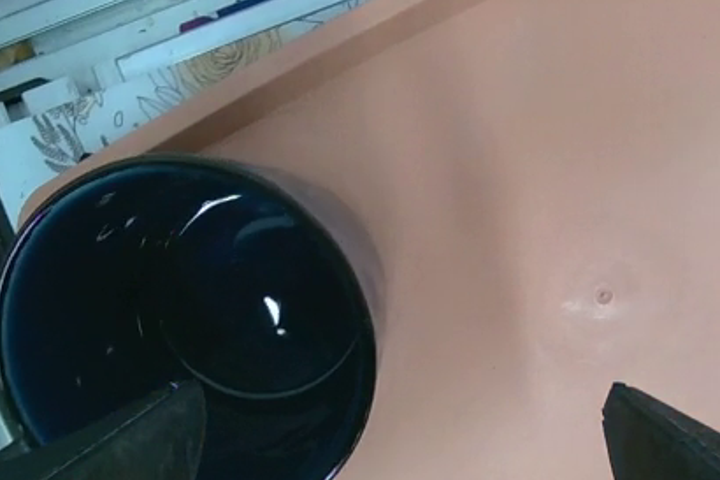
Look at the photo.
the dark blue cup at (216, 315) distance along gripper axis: 7.3 centimetres
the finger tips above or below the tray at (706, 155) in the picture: Below
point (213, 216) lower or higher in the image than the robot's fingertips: Higher
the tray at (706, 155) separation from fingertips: 15.1 centimetres
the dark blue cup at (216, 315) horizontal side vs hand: Left
